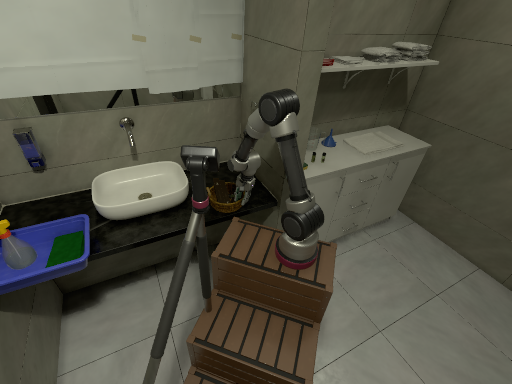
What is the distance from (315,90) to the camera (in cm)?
115.3

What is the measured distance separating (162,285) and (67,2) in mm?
1682

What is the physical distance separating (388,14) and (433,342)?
2.188 metres

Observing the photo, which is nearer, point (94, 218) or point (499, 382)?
point (94, 218)

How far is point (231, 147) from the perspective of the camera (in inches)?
69.82

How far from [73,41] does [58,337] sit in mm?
1635

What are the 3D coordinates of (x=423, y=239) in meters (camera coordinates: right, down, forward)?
(1.566, 0.444, 2.437)

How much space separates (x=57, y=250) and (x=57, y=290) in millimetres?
893

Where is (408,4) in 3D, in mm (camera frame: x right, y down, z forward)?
(1046, -1286, 1788)

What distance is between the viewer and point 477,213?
211.4cm

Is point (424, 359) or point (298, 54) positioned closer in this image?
point (298, 54)

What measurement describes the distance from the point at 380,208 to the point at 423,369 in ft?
4.007

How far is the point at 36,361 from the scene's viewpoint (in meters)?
1.267

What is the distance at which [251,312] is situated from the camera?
3.722ft

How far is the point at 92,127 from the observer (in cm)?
132.1

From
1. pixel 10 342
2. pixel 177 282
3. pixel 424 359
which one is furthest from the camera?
pixel 424 359

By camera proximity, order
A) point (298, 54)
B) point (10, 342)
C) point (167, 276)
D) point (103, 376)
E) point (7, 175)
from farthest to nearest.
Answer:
point (167, 276), point (103, 376), point (7, 175), point (10, 342), point (298, 54)

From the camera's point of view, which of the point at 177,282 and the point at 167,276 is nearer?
the point at 177,282

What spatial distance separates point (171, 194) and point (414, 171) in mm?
2052

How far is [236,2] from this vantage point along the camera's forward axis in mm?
1301

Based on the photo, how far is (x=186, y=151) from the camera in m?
0.705

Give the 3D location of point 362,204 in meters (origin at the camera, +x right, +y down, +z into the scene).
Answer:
(0.850, 0.100, 2.081)

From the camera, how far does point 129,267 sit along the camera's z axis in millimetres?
1950
